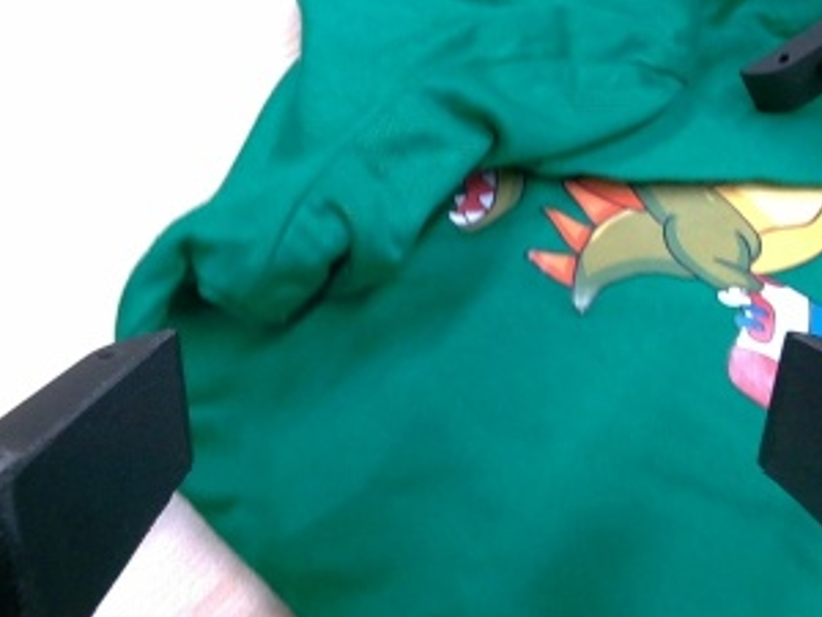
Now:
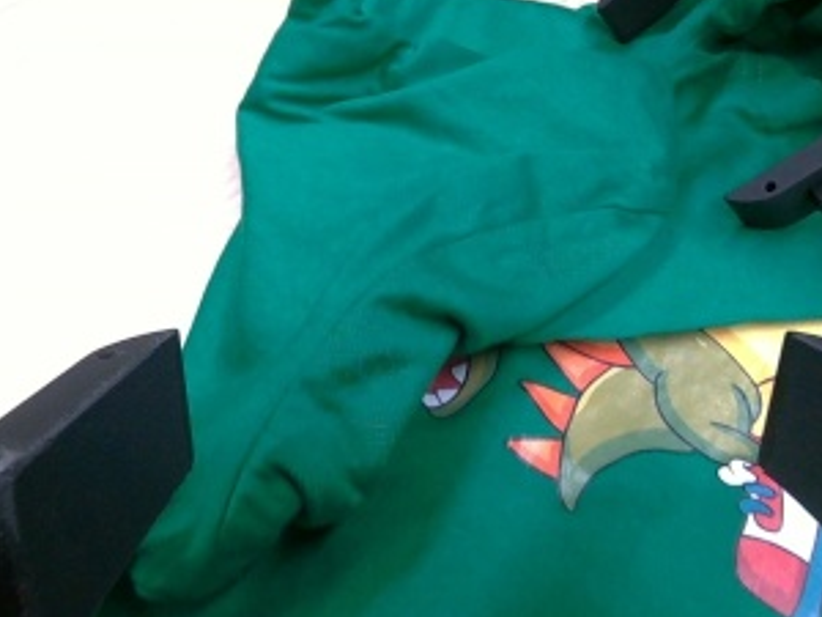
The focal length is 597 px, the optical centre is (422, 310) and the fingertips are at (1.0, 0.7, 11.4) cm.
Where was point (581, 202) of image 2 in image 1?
[608, 55]
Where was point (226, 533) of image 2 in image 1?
[282, 256]
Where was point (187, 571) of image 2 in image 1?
[247, 278]
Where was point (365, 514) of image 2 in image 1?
[398, 297]
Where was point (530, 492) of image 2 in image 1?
[545, 295]
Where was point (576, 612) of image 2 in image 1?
[581, 390]
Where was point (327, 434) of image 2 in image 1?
[374, 191]
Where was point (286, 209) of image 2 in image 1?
[343, 30]
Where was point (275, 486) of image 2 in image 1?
[327, 220]
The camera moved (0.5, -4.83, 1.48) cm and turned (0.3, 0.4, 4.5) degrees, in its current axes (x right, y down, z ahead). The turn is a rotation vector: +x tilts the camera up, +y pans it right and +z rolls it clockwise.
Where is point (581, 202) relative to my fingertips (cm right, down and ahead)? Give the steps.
In image 1: (608, 55)
Lens distortion: small
Without the rotation = (608, 55) rotated by (-0.3, -0.4, -4.5) degrees = (583, 46)
Disparity in y = 46 − 202 = -156 px
Pixels from centre = 46 − 310 = -264 px
Depth = (focal length × move down − pixels from centre × move ahead) / disparity = (597 × (-4.83) − (-264) × 1.48) / (-156) = (-2883.51 − (-390.72)) / (-156) = -2492.79 / (-156) = 16.0 cm
Right of the camera = (x − centre x) × depth / focal length = (581 − 422) × 16.0 / 597 = 4.3 cm
Down from the camera = (y − centre y) × depth / focal length = (202 − 310) × 16.0 / 597 = -2.9 cm
From the fingertips = (right, down, depth) − fingertips = (4.3, -2.9, 16.0) − (1.0, 0.7, 11.4) = (3.3, -3.6, 4.6) cm
Between the fingers? no
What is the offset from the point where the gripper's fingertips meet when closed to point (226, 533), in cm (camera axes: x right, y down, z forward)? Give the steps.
In image 1: (282, 256)
Lens distortion: small
Without the rotation = (282, 256) rotated by (-0.3, -0.4, -4.5) degrees = (274, 270)
Disparity in y = 270 − 533 = -263 px
Pixels from centre = 270 − 310 = -40 px
Depth = (focal length × move down − pixels from centre × move ahead) / disparity = (597 × (-4.83) − (-40) × 1.48) / (-263) = (-2883.51 − (-59.2)) / (-263) = -2824.31 / (-263) = 10.7 cm
Right of the camera = (x − centre x) × depth / focal length = (226 − 422) × 10.7 / 597 = -3.5 cm
Down from the camera = (y − centre y) × depth / focal length = (533 − 310) × 10.7 / 597 = 4.0 cm
From the fingertips = (right, down, depth) − fingertips = (-3.5, 4.0, 10.7) − (1.0, 0.7, 11.4) = (-4.5, 3.3, -0.7) cm
Between the fingers? no
